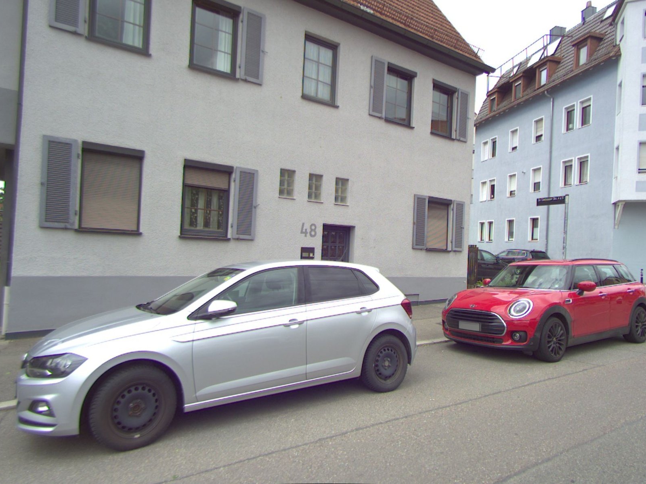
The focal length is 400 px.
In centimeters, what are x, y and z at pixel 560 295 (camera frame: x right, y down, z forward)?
(357, 77, 591)

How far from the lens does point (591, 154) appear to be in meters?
21.2

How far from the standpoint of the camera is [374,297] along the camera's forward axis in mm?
4469

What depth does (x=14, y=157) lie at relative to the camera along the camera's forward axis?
20.4 ft

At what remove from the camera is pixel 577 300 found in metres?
6.09

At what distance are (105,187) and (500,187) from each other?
27.3 m

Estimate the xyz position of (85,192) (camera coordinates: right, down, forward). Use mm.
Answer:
(-4041, -801, 6830)

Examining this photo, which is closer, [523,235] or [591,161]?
[591,161]

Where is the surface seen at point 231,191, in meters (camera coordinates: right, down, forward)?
(-1.84, -0.97, 8.04)

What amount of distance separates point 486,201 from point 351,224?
2373 cm

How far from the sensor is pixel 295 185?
885 cm

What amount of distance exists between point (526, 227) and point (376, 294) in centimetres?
2482

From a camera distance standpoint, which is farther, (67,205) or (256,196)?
(256,196)

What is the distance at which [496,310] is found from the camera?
5.74 m

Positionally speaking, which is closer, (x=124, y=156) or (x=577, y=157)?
(x=124, y=156)

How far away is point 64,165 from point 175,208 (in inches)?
71.7

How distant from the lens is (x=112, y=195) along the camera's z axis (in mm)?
7065

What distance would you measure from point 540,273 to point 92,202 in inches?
325

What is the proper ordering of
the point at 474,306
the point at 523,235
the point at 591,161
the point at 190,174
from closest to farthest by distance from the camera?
the point at 474,306, the point at 190,174, the point at 591,161, the point at 523,235

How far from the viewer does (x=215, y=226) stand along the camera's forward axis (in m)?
8.60

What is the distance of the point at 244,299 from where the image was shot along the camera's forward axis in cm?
513

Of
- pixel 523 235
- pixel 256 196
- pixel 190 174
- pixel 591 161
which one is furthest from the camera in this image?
pixel 523 235

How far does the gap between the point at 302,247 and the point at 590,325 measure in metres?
5.58
